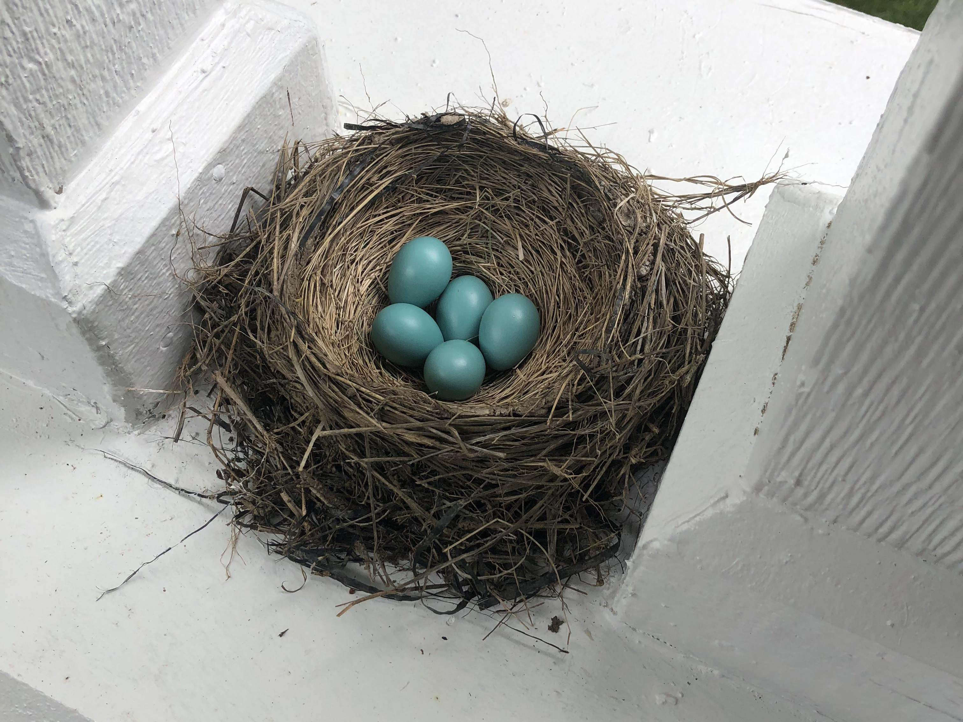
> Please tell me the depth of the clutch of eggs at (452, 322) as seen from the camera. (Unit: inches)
14.3
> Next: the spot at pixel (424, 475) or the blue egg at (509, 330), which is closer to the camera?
spot at pixel (424, 475)
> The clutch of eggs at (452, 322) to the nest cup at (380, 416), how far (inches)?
2.7
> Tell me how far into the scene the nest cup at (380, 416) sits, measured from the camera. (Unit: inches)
12.0
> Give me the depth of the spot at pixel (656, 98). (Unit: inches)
15.3
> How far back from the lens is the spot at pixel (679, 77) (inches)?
15.5
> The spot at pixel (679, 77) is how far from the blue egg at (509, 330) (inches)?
5.1
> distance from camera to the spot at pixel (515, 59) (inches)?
15.7
